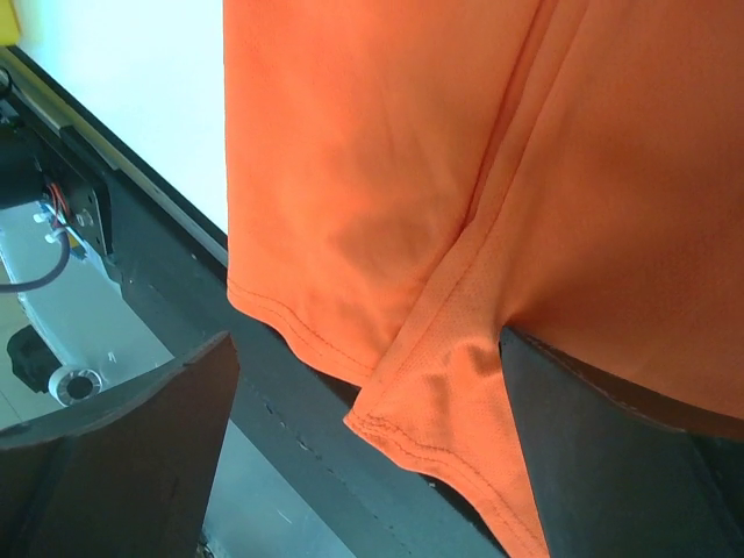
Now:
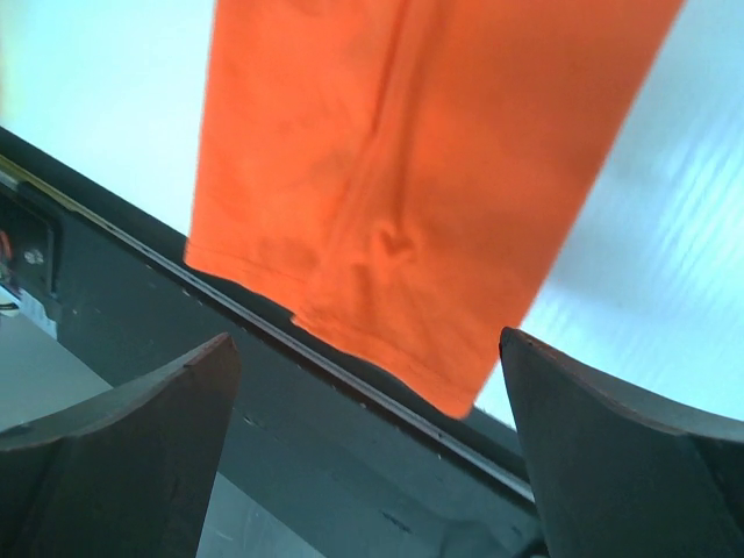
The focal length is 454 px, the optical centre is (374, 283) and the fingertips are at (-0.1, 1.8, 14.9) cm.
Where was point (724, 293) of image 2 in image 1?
out of view
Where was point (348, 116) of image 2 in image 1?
[428, 171]
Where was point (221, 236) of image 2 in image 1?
[261, 277]
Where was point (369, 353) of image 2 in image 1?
[440, 472]
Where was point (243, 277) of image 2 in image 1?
[289, 334]
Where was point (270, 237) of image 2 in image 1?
[320, 290]
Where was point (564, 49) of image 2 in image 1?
out of view
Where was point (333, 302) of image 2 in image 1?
[396, 412]
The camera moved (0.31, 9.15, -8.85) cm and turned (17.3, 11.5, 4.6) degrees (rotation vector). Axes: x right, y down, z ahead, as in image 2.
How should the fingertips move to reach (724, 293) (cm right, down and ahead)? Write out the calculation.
Match in image 1: out of view, so can't triangulate
Estimated depth ≈ 17.9 cm
Right of the camera ≈ 14.0 cm
Down from the camera ≈ 0.4 cm
Offset = (right, down, depth) − fingertips = (14.0, 0.4, 17.9) − (-0.1, 1.8, 14.9) = (14.1, -1.4, 3.0) cm
Between the fingers? no
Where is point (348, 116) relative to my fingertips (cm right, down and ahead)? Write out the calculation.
Match in image 1: (428, 171)
Lens distortion: small
Corrected for the turn = (428, 171) rotated by (-17.3, -11.5, -4.6) degrees = (332, 311)
Parallax in y = 311 − 116 = 195 px
Pixels from centre = 311 − 283 = 28 px
Depth = (focal length × move down − pixels from centre × move ahead) / parallax = (454 × 9.15 − 28 × (-8.85)) / 195 = (4154.1 − (-247.8)) / 195 = 4401.9 / 195 = 22.6 cm
Right of the camera = (x − centre x) × depth / focal length = (348 − 374) × 22.6 / 454 = -1.3 cm
Down from the camera = (y − centre y) × depth / focal length = (116 − 283) × 22.6 / 454 = -8.3 cm
Offset = (right, down, depth) − fingertips = (-1.3, -8.3, 22.6) − (-0.1, 1.8, 14.9) = (-1.2, -10.1, 7.7) cm
Between the fingers? no
